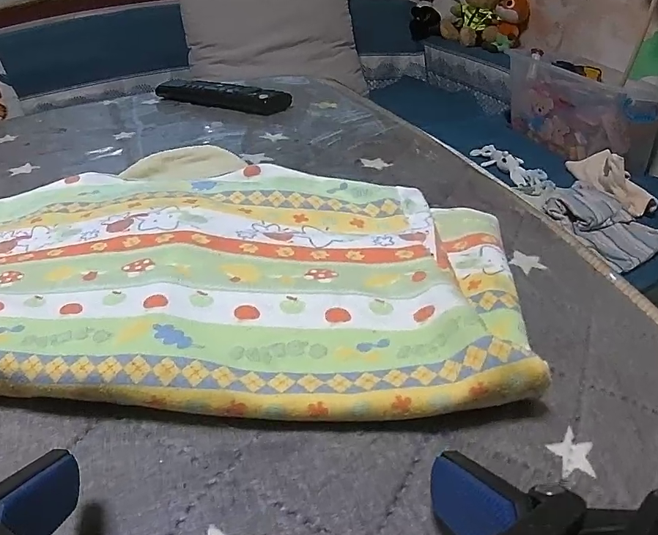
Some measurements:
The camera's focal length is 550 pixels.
As seen in the photo, which lies farther from the camera: the point at (407, 33) or the point at (15, 299)? Answer: point at (407, 33)
Would the toy box located at (585, 108) be more than 260 cm from the camera in this shot? Answer: No.
Would you say the point at (586, 485) lies more than 7 cm from where the camera is? Answer: Yes.
At what distance from the camera does the point at (580, 77) appear? Use cm. Just the number. Answer: 121.8
